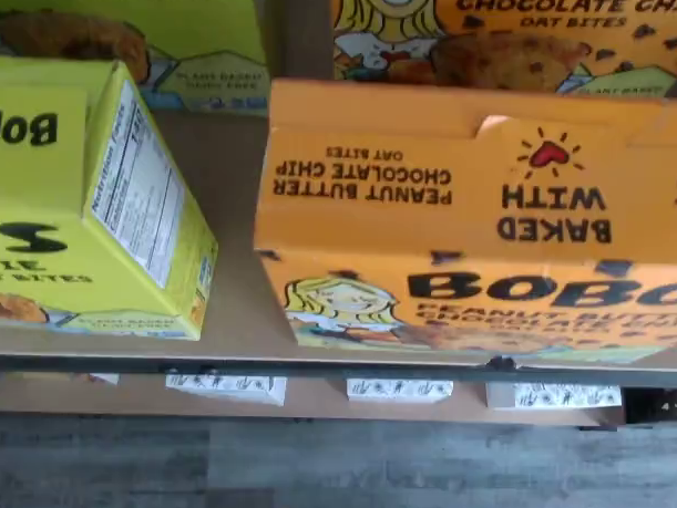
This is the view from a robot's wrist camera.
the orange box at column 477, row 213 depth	17.1 cm.
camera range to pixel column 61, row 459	100.2 cm.
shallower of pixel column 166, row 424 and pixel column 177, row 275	Pixel column 177, row 275.
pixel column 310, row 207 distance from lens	17.2 cm.
